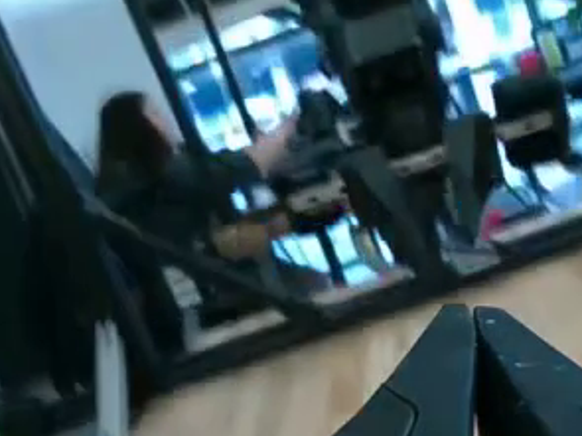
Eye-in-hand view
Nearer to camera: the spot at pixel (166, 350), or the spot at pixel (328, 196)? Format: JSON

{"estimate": "spot at pixel (328, 196)"}

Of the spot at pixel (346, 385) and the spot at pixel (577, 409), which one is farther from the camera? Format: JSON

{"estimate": "spot at pixel (346, 385)"}

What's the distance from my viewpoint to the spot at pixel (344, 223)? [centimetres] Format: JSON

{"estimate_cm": 42.0}

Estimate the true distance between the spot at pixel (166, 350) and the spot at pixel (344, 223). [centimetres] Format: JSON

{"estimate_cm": 48.2}

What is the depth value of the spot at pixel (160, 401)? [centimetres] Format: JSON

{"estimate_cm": 80.4}

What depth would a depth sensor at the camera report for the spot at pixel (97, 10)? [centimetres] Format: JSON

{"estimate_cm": 262.9}

